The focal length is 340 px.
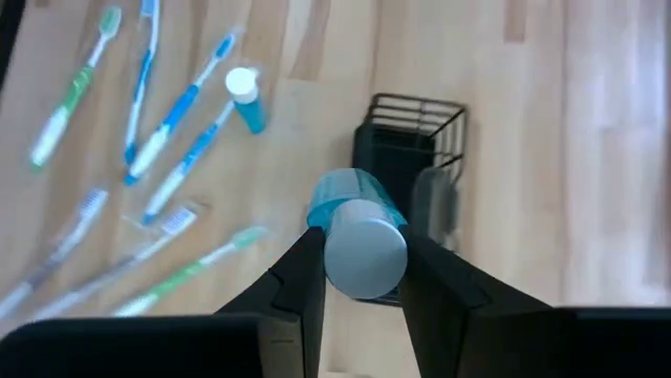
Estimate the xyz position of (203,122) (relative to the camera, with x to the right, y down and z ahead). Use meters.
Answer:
(-0.132, -0.064, 0.348)

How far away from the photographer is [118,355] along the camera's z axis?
3.4 cm

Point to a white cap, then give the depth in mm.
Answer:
[361, 247], 90 mm

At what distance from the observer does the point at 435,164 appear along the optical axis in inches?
13.84

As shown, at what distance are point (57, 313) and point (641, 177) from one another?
605mm

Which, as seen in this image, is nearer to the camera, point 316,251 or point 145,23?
point 316,251

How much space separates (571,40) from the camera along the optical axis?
15.00 inches

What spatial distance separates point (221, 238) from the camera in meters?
0.335

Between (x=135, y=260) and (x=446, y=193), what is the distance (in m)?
0.291

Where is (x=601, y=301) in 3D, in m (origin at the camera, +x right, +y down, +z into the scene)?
(0.272, 0.118, 0.344)

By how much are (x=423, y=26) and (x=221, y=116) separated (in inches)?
9.36

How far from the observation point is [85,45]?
1.153 feet

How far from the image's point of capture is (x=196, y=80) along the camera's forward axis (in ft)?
1.157

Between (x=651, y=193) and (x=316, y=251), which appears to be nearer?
(x=316, y=251)

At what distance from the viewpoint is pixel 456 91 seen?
368 millimetres

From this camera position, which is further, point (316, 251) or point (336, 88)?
point (336, 88)

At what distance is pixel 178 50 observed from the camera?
1.173 ft

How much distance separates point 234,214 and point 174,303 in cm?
10.0
